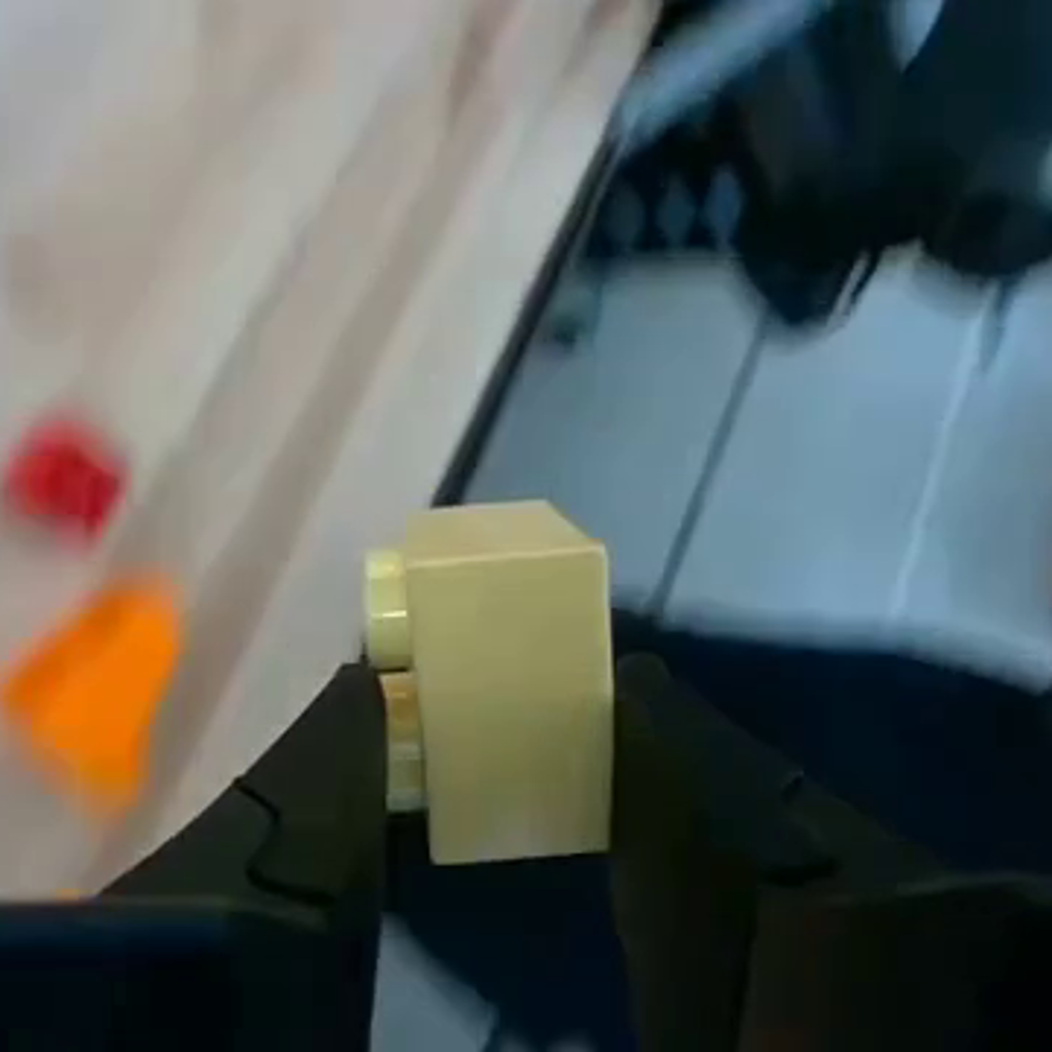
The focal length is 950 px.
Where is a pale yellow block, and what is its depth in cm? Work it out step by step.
Location: (504, 568)
Edges: (415, 688), (610, 673)
Size in pixels = √((610 - 415)² + (688 - 673)²) = 196 px
Real size ≈ 1.9 cm
Depth = focal length × real size / size in pixels = 950 × 1.9 / 196 = 9.2 cm
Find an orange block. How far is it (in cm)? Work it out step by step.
Location: (80, 696)
Edges: (47, 760), (179, 628)
Size in pixels = √((179 - 47)² + (760 - 628)²) = 187 px
Real size ≈ 6.2 cm
Depth = focal length × real size / size in pixels = 950 × 6.2 / 187 = 31.5 cm
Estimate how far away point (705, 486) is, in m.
2.447
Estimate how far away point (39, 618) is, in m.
0.331
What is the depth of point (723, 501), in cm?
248.5
